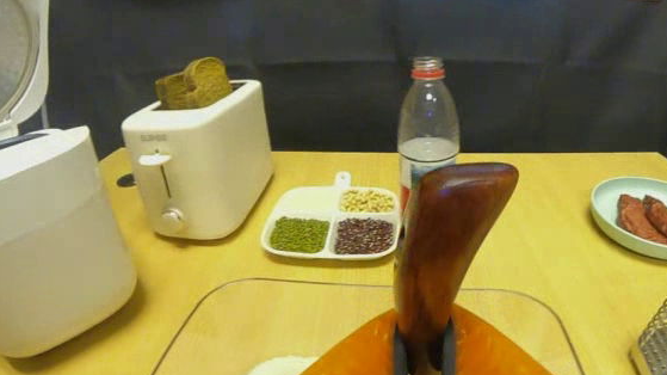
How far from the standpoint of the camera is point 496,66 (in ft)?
2.307

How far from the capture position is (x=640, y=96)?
0.647 m

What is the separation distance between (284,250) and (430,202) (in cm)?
36.6

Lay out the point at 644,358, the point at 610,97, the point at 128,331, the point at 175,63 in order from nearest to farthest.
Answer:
the point at 644,358 < the point at 128,331 < the point at 610,97 < the point at 175,63

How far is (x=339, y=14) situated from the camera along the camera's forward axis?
0.715m

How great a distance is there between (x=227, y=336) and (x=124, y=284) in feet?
0.373

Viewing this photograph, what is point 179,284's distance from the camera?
1.324 ft

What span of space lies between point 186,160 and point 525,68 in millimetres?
672

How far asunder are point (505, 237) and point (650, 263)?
18.8 cm

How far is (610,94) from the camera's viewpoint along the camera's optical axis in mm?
667

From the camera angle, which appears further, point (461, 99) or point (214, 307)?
point (461, 99)

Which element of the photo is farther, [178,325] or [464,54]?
[464,54]

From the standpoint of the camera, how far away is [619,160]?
574 mm

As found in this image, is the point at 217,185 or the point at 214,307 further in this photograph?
the point at 217,185

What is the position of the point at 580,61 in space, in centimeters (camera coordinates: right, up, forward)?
(51.6, 30.0, 65.4)

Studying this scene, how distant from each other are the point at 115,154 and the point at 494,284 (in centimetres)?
86.2

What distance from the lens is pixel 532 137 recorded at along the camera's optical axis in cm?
74.9

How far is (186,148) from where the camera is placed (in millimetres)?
400

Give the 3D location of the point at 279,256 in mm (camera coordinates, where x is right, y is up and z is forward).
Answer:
(-65, -91, 446)

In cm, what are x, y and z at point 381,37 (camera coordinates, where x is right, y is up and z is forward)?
(8.7, 34.3, 72.4)

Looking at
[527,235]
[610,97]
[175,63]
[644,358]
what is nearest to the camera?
[644,358]

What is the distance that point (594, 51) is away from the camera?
636 millimetres

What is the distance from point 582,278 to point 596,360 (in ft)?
0.398
